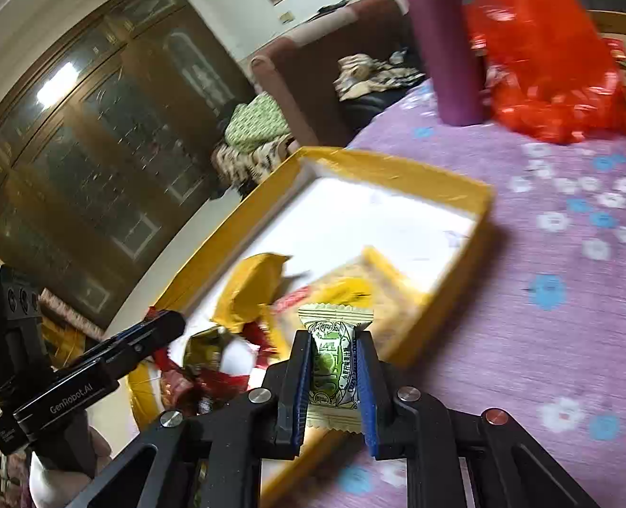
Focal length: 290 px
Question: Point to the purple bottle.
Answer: x=442, y=37

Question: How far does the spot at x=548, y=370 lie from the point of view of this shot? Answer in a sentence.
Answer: The spot at x=548, y=370 sits about 11.4cm away.

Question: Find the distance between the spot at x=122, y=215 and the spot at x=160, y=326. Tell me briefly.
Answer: Best guess: 293.1cm.

